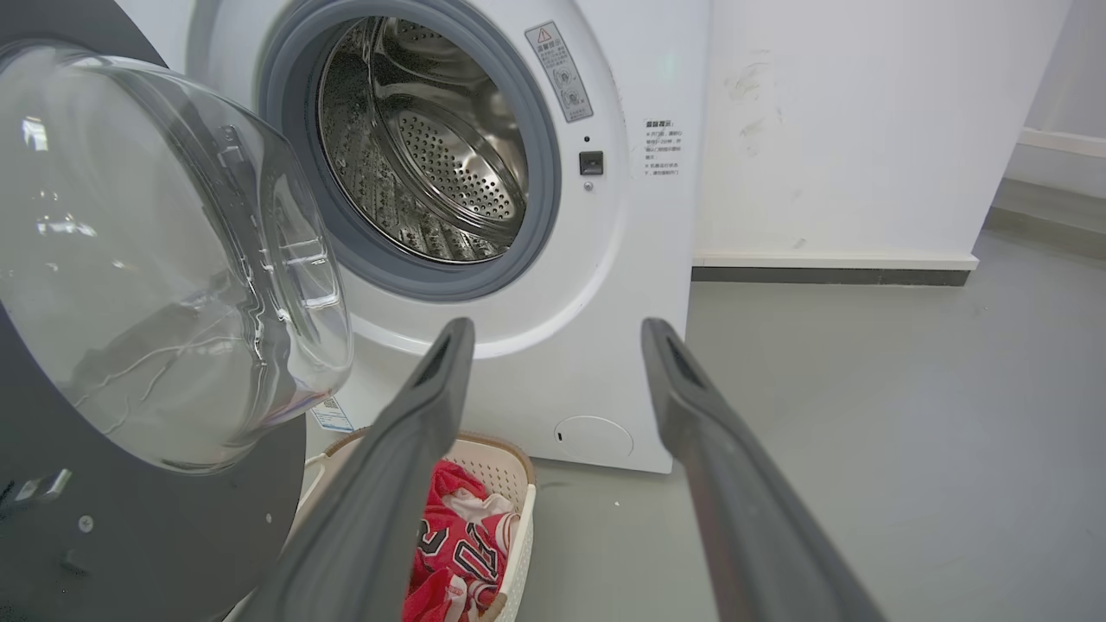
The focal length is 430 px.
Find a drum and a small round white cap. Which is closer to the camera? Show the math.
Drum: pixel (431, 146), depth ≈ 82.4 cm
Small round white cap: pixel (592, 435), depth ≈ 60.5 cm
Compare the depths: 60.5 < 82.4
Answer: small round white cap
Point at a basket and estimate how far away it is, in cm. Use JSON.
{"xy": [511, 466], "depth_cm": 55.7}
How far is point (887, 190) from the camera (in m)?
0.886
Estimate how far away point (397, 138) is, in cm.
83.1
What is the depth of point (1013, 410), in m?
0.667
